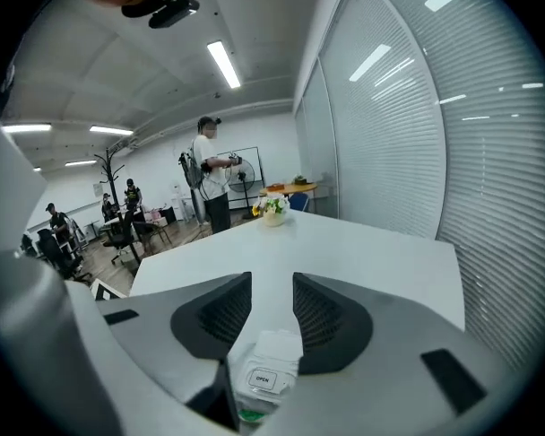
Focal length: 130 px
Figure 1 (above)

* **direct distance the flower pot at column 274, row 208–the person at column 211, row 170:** 1.02 m
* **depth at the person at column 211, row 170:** 1.35 m
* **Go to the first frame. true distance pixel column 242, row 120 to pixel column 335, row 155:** 3.51 m
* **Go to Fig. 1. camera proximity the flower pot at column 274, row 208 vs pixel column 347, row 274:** pixel column 347, row 274
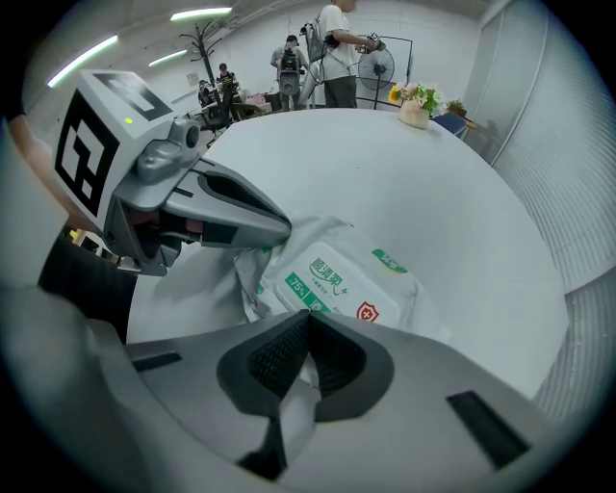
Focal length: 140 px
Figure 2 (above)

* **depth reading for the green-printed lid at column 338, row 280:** 0.12 m
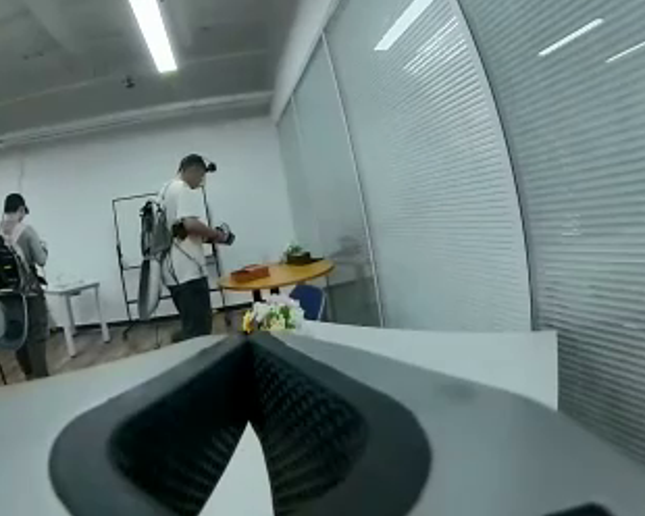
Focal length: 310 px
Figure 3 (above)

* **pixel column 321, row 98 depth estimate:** 2.28 m
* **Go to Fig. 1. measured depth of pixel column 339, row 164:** 1.37 m
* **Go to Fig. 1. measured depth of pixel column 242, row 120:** 3.53 m
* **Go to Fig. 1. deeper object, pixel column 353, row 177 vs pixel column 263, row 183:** pixel column 263, row 183
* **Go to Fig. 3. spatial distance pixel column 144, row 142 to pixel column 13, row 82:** 2.51 m
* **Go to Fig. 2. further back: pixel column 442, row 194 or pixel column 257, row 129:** pixel column 257, row 129
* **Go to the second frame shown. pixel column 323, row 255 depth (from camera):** 0.13 m
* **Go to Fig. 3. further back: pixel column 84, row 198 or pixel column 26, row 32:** pixel column 84, row 198
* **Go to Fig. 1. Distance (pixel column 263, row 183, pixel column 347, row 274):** 3.98 m
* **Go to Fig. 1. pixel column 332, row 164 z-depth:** 1.56 m
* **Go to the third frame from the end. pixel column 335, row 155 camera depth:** 1.40 m
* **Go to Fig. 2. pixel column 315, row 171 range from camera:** 0.25 m
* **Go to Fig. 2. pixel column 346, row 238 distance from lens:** 0.14 m
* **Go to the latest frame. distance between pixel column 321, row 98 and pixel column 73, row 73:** 4.12 m
